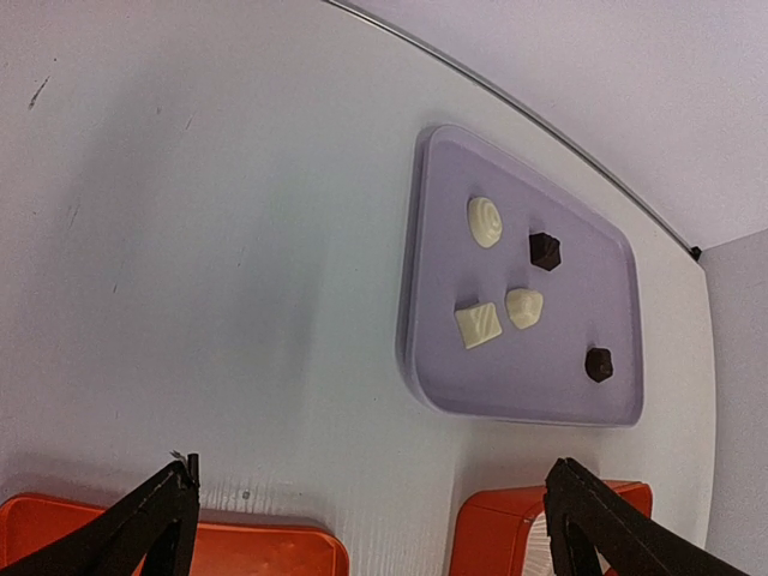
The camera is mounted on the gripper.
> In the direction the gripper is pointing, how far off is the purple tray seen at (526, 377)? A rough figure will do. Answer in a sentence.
Moving straight along its axis, the tool tip reaches the level of the purple tray seen at (526, 377) after 7 in.
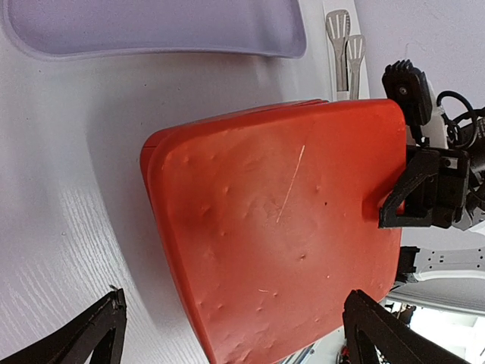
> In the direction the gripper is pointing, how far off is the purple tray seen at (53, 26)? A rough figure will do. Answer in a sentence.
Moving straight along its axis, the tool tip reaches the level of the purple tray seen at (53, 26) after 3 in.
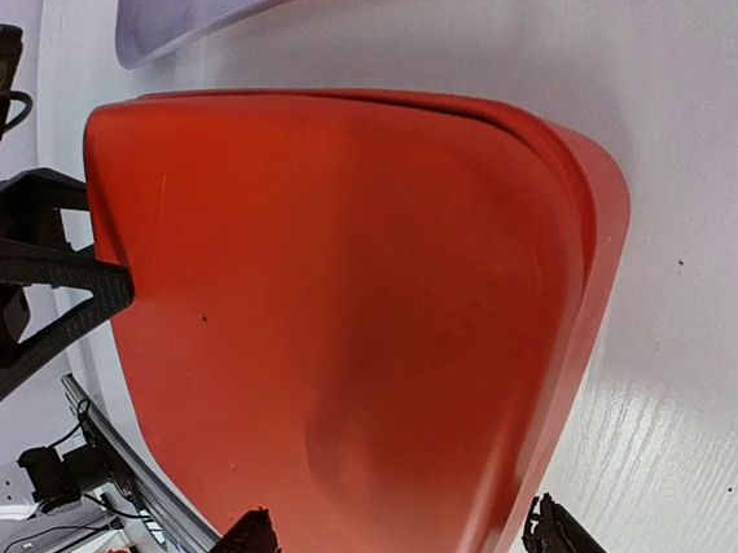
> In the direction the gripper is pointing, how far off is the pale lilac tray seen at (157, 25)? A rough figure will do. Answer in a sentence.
Moving straight along its axis, the tool tip reaches the level of the pale lilac tray seen at (157, 25) after 8 in.
